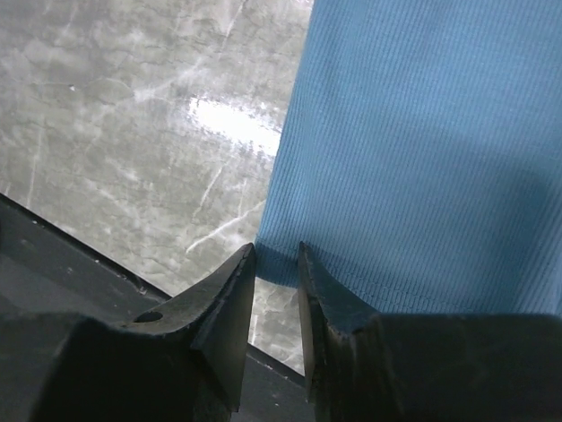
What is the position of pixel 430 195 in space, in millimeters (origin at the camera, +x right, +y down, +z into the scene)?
(54, -6, 126)

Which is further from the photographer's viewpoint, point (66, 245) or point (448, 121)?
point (66, 245)

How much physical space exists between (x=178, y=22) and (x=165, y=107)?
0.04m

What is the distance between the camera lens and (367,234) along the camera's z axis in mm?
138

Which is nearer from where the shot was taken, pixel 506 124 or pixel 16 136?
pixel 506 124

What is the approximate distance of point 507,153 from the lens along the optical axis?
0.12m

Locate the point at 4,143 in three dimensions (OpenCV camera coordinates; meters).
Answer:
(-0.157, -0.038, 0.200)

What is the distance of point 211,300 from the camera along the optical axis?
0.287ft

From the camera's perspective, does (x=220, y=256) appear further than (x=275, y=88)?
Yes

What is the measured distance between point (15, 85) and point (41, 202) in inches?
2.49

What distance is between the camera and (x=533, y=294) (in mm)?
121

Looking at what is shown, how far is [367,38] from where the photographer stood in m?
0.12

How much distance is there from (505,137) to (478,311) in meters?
0.06

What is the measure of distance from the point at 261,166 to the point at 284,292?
60mm

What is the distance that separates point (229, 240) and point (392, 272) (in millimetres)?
75

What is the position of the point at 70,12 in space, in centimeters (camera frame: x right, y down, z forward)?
(-9.7, -9.2, 16.3)

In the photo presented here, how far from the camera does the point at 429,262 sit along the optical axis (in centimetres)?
13.2

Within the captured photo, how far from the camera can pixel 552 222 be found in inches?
4.49

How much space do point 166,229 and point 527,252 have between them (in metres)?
0.15

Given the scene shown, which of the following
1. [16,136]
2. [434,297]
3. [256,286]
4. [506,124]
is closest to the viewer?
[506,124]

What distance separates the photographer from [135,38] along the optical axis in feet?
0.51

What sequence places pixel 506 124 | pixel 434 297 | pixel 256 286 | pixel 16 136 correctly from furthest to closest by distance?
pixel 16 136 > pixel 256 286 > pixel 434 297 > pixel 506 124

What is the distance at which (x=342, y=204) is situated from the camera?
0.14m
